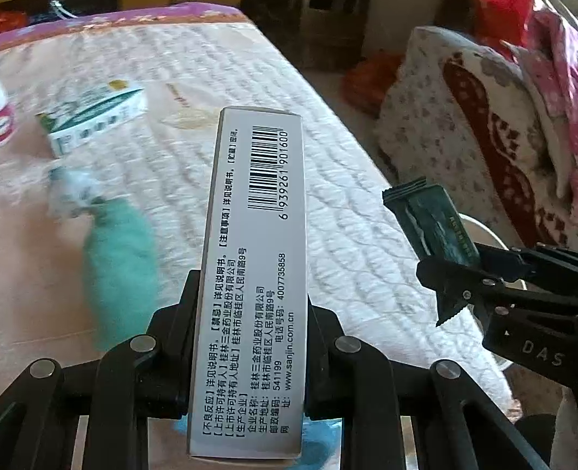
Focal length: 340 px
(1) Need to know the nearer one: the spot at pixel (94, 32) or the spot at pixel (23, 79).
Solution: That would be the spot at pixel (23, 79).
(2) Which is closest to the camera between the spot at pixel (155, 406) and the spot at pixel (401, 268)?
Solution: Should be the spot at pixel (155, 406).
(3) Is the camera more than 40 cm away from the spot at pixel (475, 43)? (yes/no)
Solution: Yes
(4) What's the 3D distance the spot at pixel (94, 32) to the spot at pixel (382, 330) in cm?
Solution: Looks like 63.0 cm.
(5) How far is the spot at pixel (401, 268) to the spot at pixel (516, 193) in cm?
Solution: The distance is about 53.5 cm.
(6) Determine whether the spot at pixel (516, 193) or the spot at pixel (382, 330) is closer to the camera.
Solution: The spot at pixel (382, 330) is closer to the camera.
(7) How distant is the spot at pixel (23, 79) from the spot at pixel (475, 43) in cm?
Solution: That's roughly 102.8 cm.
